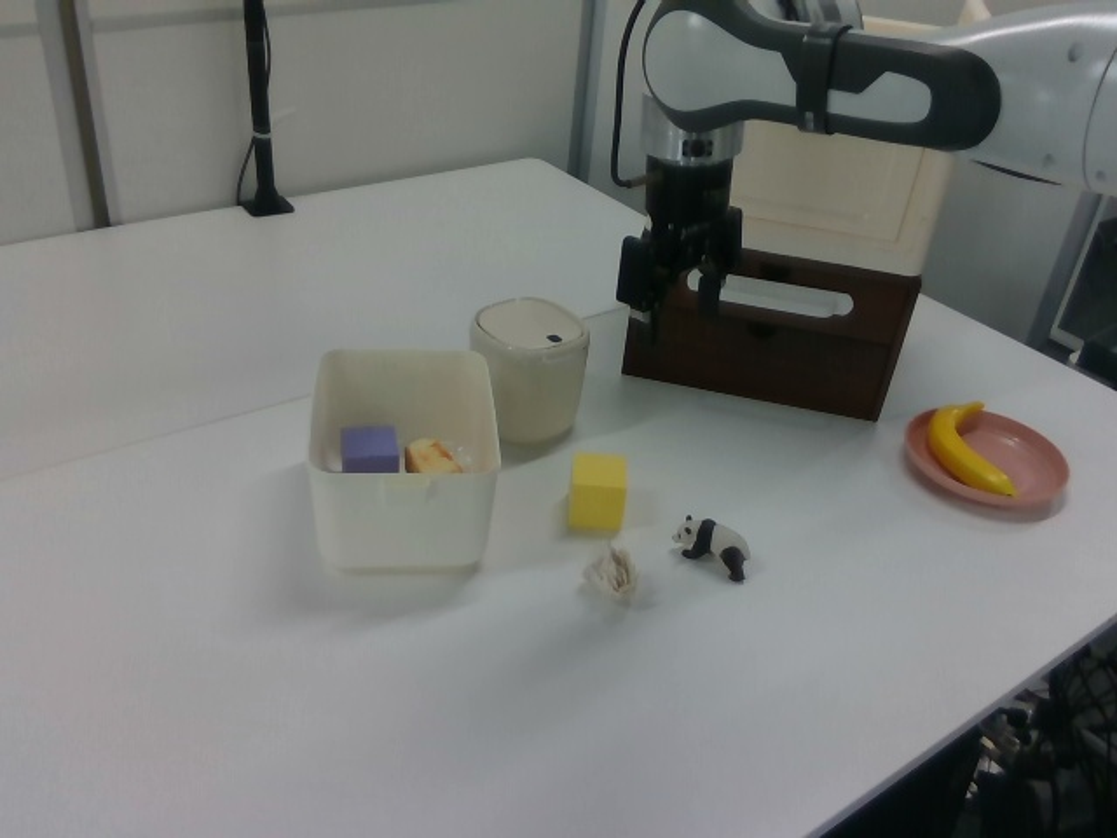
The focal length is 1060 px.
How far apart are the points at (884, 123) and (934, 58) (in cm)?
4.8
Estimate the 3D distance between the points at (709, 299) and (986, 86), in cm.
41.5
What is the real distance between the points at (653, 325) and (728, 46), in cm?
29.7
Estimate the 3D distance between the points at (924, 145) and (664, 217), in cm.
29.3
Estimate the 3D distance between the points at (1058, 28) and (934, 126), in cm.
8.5
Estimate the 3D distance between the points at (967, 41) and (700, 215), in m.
0.304
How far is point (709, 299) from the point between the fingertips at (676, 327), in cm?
4.7
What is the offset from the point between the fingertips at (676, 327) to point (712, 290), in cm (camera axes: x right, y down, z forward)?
3.6, -3.6, 1.0
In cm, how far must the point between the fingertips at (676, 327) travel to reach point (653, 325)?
5.3
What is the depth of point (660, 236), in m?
0.926
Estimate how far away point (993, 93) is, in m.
0.623
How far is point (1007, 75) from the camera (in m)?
0.621
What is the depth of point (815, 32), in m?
0.676
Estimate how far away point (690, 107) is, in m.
0.742
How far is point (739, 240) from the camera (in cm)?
99.5
